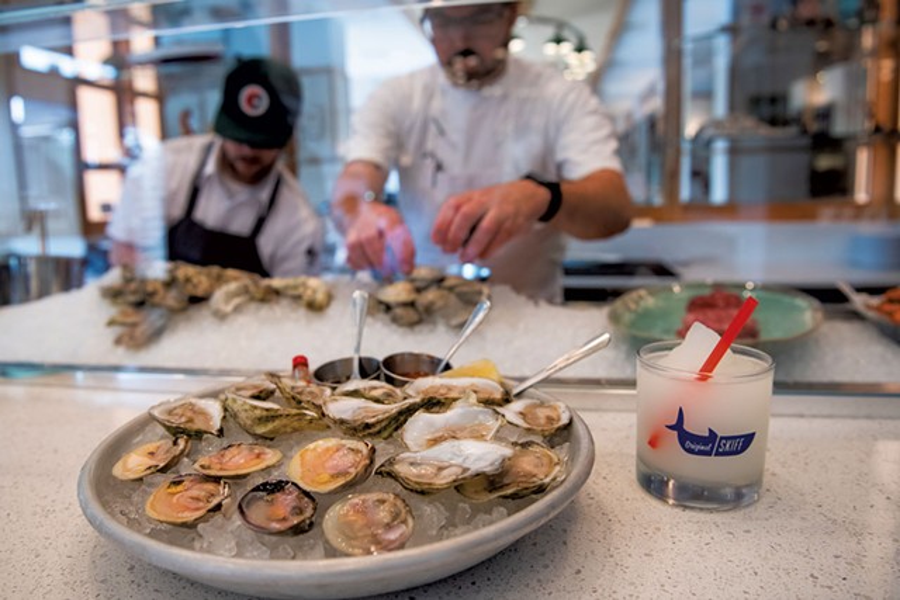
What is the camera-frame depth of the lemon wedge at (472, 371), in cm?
61.9
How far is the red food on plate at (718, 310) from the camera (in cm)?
90.5
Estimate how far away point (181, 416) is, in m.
0.542
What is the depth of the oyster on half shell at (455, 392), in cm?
57.3
